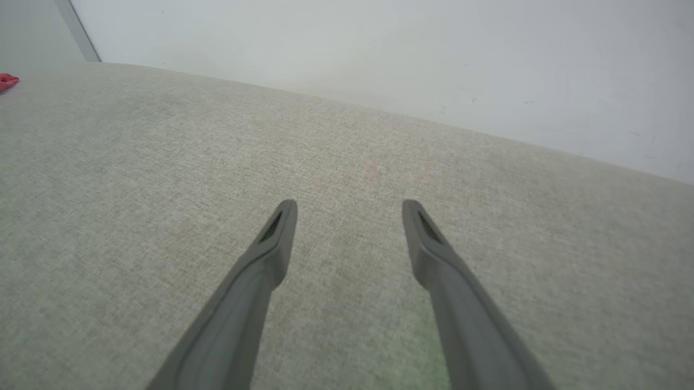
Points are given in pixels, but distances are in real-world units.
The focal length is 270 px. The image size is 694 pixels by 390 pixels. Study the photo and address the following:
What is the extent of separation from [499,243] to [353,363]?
96 millimetres

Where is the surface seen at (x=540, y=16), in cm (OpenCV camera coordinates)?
(23.5, -21.2, 30.8)

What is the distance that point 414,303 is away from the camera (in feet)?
0.37

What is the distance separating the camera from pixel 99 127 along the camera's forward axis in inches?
8.42

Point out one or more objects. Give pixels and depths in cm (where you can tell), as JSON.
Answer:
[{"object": "garment", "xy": [8, 82]}, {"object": "pale wall", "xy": [380, 54], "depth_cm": 40.8}]

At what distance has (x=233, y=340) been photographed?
6.0 centimetres

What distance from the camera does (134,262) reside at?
0.398 ft

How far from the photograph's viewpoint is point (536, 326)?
0.11 meters

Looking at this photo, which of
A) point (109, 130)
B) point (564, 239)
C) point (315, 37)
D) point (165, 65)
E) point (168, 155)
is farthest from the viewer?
point (165, 65)

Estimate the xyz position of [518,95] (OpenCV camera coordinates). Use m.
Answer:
(0.243, -0.135, 0.365)

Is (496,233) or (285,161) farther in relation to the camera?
(285,161)

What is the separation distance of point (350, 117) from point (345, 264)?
0.17 metres

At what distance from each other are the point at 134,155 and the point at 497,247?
0.24 m

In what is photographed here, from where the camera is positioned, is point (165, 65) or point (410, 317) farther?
point (165, 65)

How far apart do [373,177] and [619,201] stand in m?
0.17

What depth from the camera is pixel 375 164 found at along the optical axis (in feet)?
0.62

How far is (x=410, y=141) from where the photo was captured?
220 millimetres

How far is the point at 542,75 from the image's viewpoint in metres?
0.34
